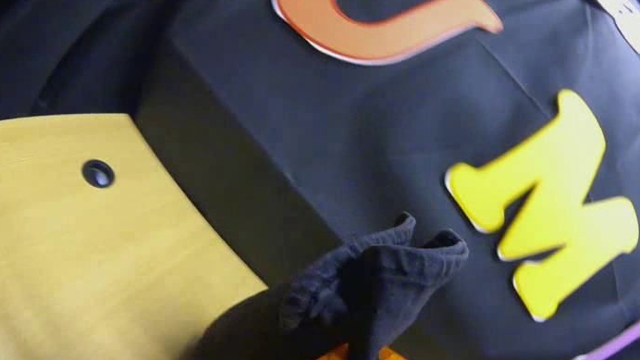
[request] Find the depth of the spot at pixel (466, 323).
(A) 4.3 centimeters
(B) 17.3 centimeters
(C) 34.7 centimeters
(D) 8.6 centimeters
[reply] C
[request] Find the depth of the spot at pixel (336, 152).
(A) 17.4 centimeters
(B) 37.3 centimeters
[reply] B
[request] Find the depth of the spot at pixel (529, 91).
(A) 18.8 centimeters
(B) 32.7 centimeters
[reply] B
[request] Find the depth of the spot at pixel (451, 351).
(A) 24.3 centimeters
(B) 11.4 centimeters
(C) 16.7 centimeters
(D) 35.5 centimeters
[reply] D
